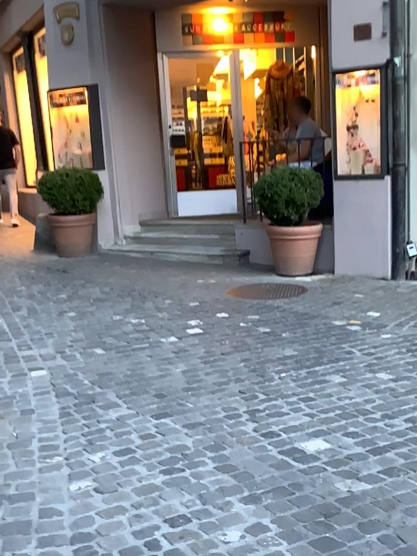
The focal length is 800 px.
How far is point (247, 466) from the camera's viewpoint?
3.14 metres

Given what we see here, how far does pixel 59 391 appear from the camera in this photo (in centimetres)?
423

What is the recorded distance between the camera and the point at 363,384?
424 cm

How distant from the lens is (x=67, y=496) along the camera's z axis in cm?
291

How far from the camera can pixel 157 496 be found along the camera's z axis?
2884 mm

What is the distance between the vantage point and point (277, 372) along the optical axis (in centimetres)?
449

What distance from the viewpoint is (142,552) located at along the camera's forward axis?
96.8 inches

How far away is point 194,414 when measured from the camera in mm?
3822

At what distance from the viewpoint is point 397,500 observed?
276cm
